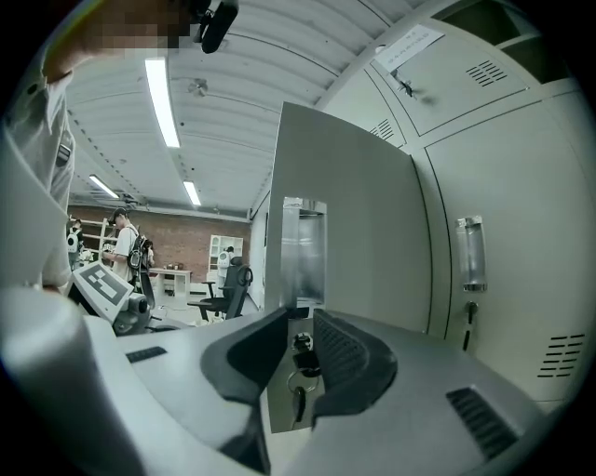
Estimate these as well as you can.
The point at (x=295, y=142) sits 131 mm from the camera.
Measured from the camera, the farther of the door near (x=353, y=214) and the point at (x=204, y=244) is the point at (x=204, y=244).
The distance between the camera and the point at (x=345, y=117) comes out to 389 mm.
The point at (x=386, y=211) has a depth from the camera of 153 mm.
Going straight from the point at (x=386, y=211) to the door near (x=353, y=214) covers 53 mm.
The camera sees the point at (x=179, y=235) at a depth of 3681 mm.
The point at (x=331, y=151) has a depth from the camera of 139 mm.
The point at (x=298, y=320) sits 113 mm from the camera.
